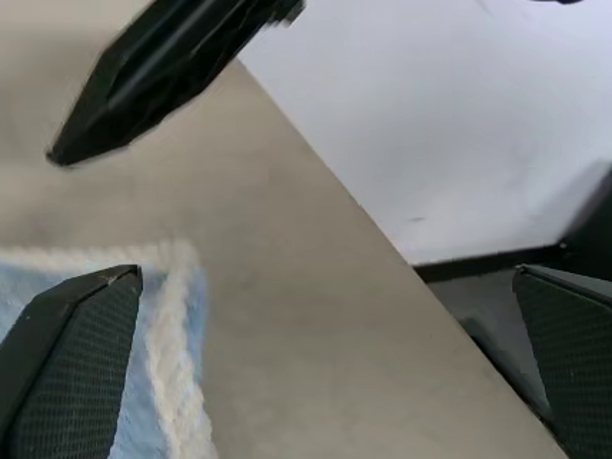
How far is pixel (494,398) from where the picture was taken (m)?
0.197 m, roughly.
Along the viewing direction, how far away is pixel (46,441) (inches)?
Somewhere near 2.4 in.
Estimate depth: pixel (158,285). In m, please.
Pixel (158,285) sits about 0.187 m away.
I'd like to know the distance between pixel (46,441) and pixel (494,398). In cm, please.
Somewhere around 16.9 cm.
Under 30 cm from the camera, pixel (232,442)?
yes
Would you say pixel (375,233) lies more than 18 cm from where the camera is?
yes
